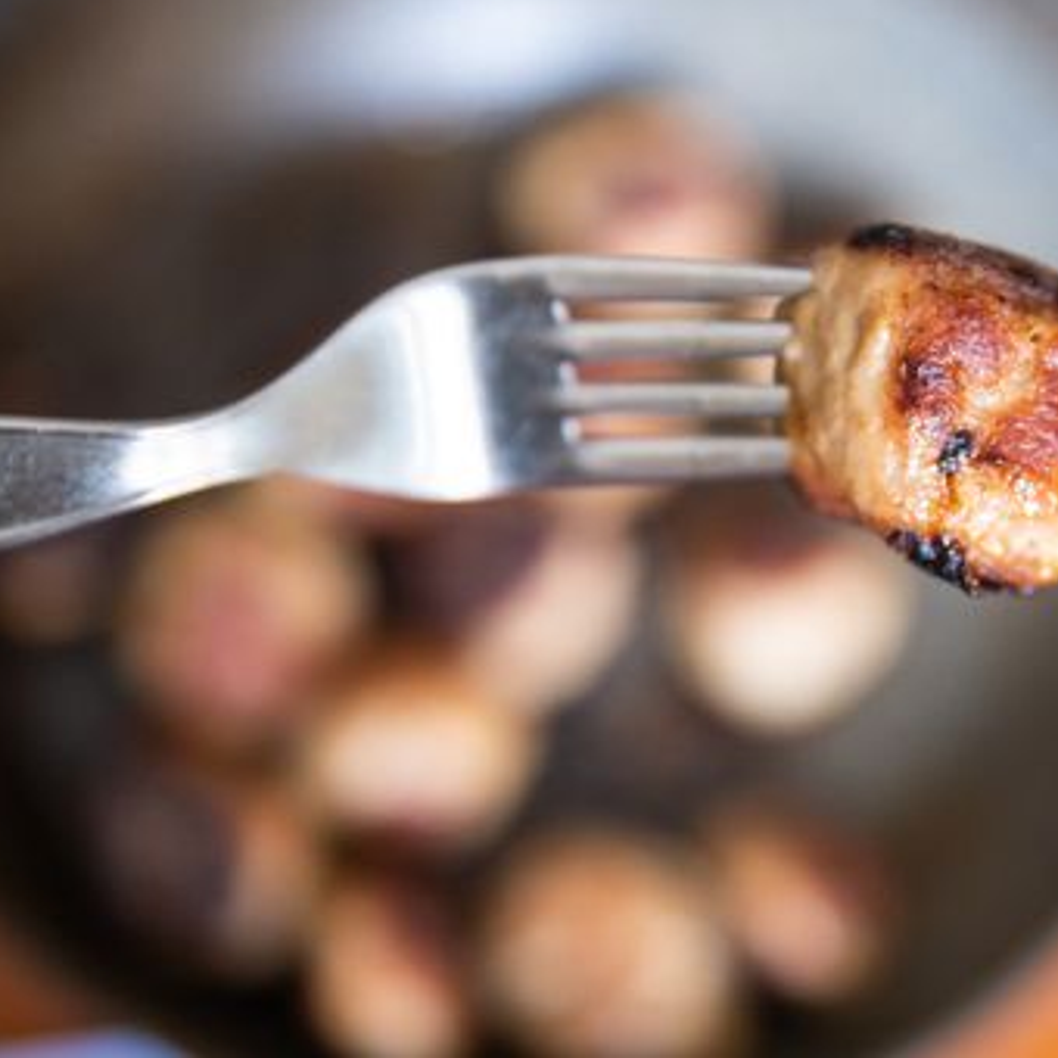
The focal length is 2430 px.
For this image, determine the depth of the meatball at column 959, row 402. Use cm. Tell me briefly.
Around 25.5 centimetres.
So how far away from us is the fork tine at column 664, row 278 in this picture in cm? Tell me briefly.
About 26.0 centimetres.
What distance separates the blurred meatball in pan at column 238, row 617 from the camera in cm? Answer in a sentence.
It's 38.3 centimetres away.
